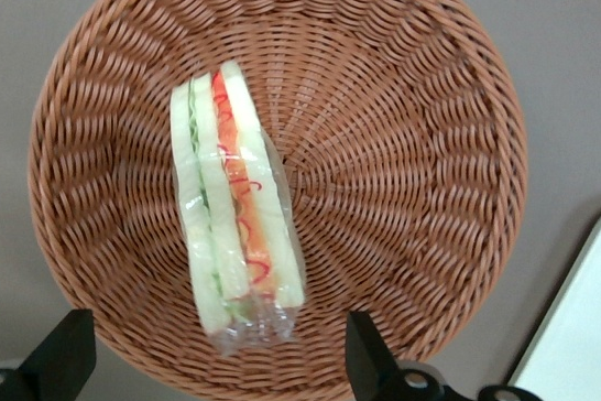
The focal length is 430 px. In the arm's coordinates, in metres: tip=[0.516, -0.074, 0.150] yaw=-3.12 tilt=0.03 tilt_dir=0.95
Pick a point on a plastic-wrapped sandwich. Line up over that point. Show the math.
Plastic-wrapped sandwich: pixel (246, 260)
Going straight down, the gripper lands at: (228, 287)
Gap right in the picture ~ 0.007 m
Gap up in the picture ~ 0.010 m
Picture right, in the arm's axes = (cos(yaw), sin(yaw)) = (cos(-3.12), sin(-3.12)) = (-1.000, -0.022)
Picture up, in the arm's axes = (-sin(yaw), cos(yaw)) = (0.022, -1.000)
Move = gap right * picture right + gap up * picture up = 0.007 * (-1.000, -0.022) + 0.010 * (0.022, -1.000) = (-0.007, -0.010) m
New position = tip + move = (0.516, -0.074) + (-0.007, -0.010) = (0.509, -0.084) m
Distance to move = sqrt((-0.007)**2 + (-0.010)**2) = 0.012 m
Already lined up (within 0.02 m)? 0.012 < 0.02, so yes
